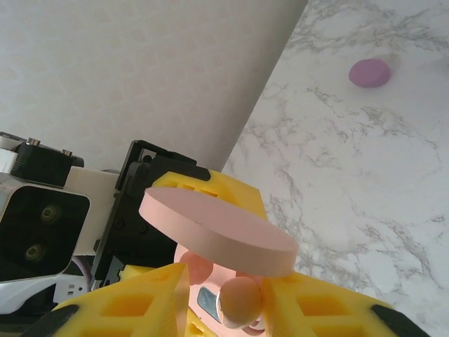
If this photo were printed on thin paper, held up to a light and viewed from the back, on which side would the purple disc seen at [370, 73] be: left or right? left
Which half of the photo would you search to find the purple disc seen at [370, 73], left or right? right
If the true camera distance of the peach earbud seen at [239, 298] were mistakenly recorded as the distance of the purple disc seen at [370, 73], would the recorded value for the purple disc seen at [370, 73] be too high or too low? too low
